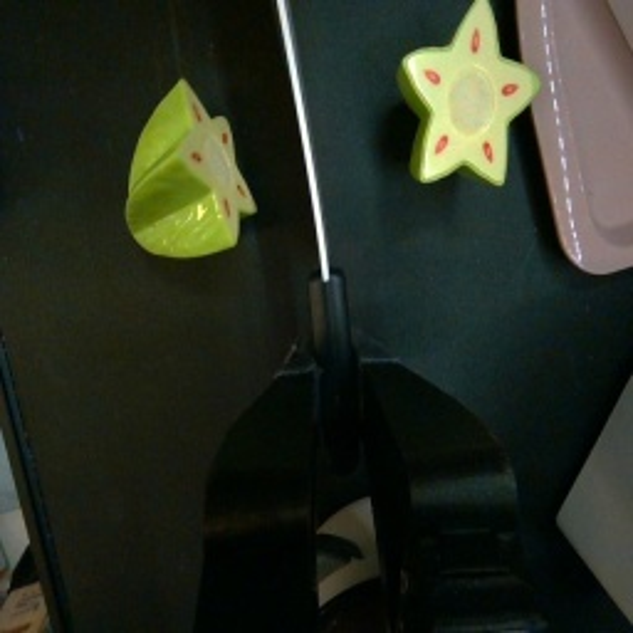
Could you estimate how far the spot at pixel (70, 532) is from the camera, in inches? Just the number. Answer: 7
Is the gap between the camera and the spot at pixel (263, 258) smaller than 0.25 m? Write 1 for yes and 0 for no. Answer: 1
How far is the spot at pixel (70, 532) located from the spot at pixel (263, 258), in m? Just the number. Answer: 0.13
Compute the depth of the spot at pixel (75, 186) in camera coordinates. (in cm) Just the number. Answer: 17
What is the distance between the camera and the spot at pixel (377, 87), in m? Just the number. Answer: 0.16
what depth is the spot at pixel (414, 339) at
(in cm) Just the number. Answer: 17
